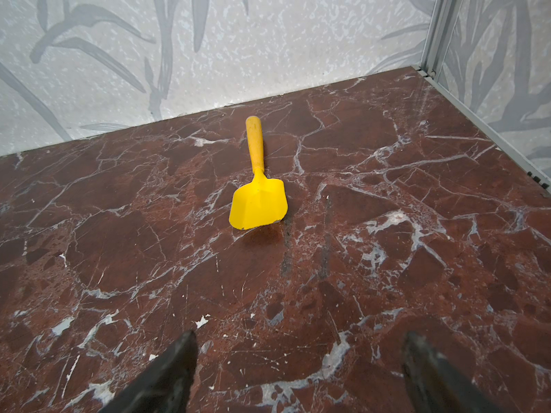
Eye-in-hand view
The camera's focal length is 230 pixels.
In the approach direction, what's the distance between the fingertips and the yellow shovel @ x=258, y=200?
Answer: 213 millimeters.
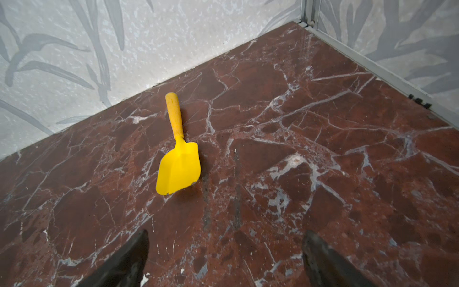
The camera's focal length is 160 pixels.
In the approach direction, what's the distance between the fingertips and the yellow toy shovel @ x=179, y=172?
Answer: 139 millimeters.
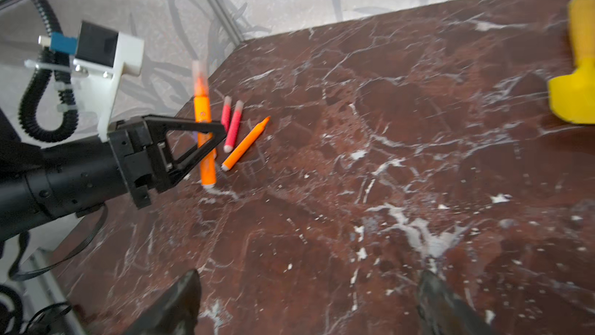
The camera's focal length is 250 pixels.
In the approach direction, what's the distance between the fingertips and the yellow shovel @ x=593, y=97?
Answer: 181 millimeters.
